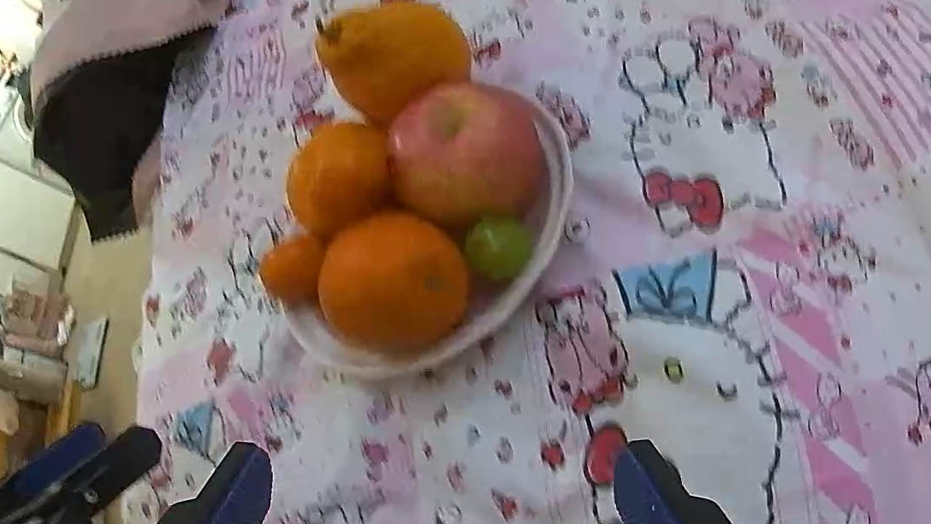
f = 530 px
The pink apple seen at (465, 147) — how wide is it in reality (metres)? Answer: ~0.075 metres
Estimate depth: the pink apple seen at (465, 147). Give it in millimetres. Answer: ~245 millimetres
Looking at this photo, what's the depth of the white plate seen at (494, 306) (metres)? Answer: ~0.260 metres
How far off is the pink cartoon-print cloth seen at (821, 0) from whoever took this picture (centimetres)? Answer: ~20.7 centimetres
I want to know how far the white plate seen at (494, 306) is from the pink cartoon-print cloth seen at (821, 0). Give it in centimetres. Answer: ~27.0 centimetres
